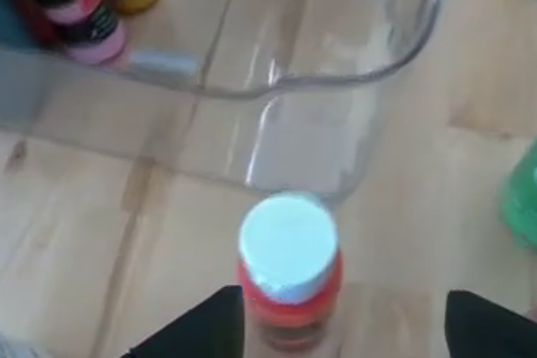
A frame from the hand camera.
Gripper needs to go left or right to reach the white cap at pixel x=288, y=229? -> left
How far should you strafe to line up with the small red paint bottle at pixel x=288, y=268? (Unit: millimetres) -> left 13 mm
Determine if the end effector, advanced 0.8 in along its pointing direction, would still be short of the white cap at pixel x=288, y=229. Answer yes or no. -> yes
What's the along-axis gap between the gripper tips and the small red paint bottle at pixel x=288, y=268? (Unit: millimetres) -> 30 mm
